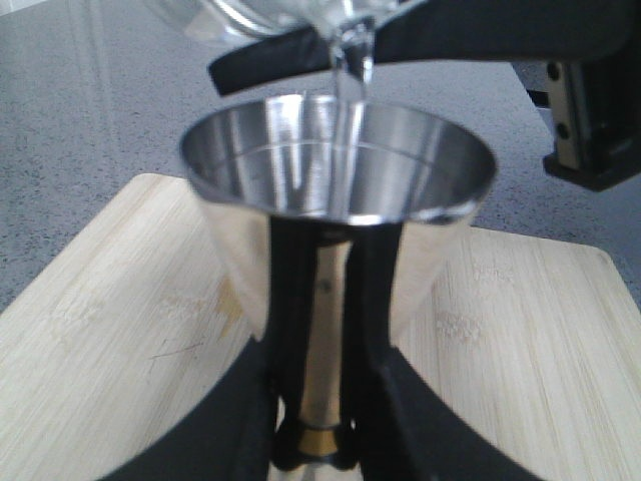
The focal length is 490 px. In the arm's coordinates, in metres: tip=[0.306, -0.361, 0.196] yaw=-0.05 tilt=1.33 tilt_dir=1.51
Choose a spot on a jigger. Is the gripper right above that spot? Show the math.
Jigger: pixel (337, 202)
Where the gripper would land: (319, 360)
Gap right in the picture ≈ 0.000 m
Gap up in the picture ≈ -0.003 m
Picture right, in the arm's axes = (cos(yaw), sin(yaw)) = (cos(-0.05), sin(-0.05)) = (0.999, -0.050)
Picture up, in the arm's axes = (-sin(yaw), cos(yaw)) = (0.050, 0.999)
Move = gap right × picture right + gap up × picture up = 0.000 × (0.999, -0.050) + (-0.003) × (0.050, 0.999) = (0.000, -0.003) m
New position = tip + move = (0.306, -0.361) + (0.000, -0.003) = (0.306, -0.364) m
Distance to move = √(0.000² + (-0.003)²) = 0.003 m
Lined up (within 0.02 m)? 0.003 < 0.02, so yes
